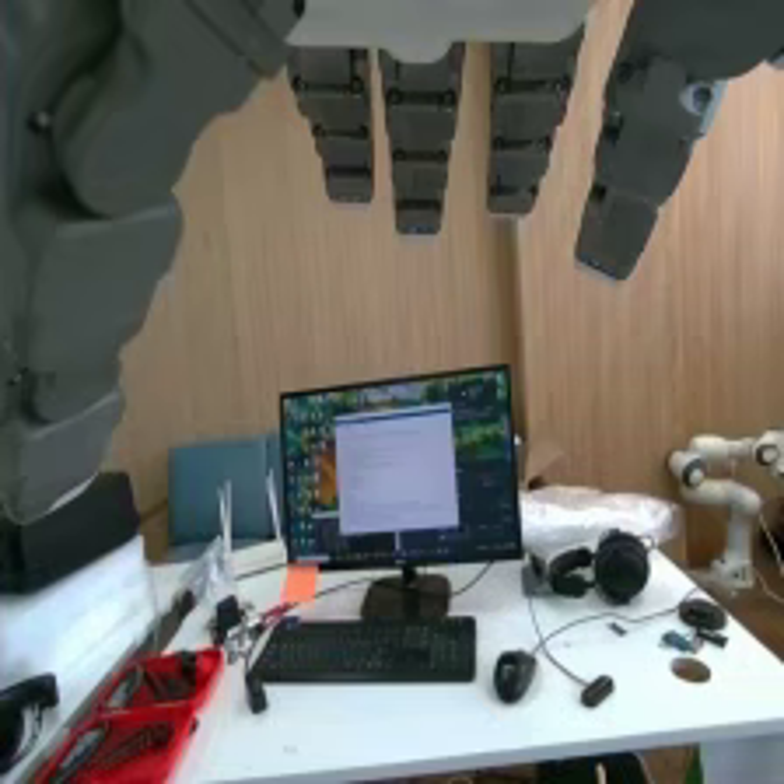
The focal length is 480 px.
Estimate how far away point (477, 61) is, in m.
2.577
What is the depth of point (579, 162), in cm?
245.8
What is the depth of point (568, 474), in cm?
255.6
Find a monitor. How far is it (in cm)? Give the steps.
Location: (407, 474)
Endpoints: (284, 504), (515, 487)
Size in pixels = √((515 − 284)² + (504 − 487)²) = 232 px
Physical size ≈ 54.0 cm
Depth = focal length × physical size ÷ size in pixels = 480 × 54.0 ÷ 232 = 111.7 cm
